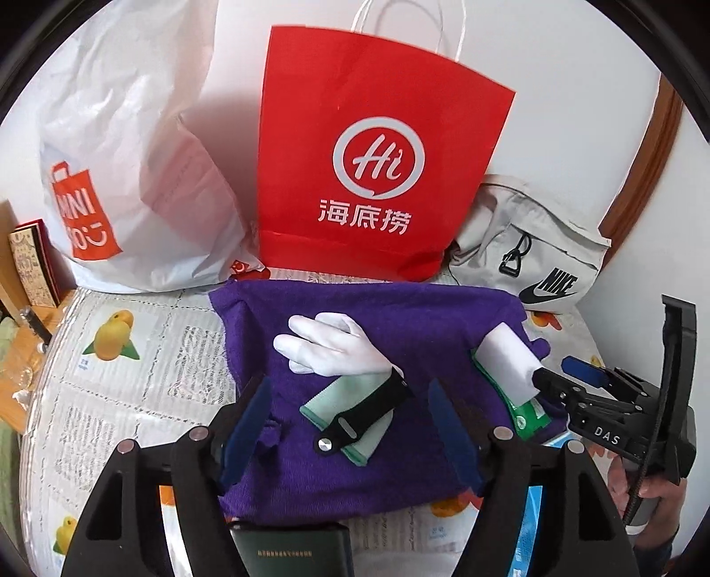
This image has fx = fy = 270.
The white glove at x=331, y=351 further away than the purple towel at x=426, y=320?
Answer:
No
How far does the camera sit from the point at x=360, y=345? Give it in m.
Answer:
0.227 meters
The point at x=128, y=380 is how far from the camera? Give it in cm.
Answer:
19.1 centimeters
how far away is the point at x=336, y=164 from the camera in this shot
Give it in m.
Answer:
0.226 meters
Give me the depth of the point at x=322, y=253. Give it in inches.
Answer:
12.1 inches
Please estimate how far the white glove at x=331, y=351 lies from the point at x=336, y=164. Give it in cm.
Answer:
16.6 centimeters
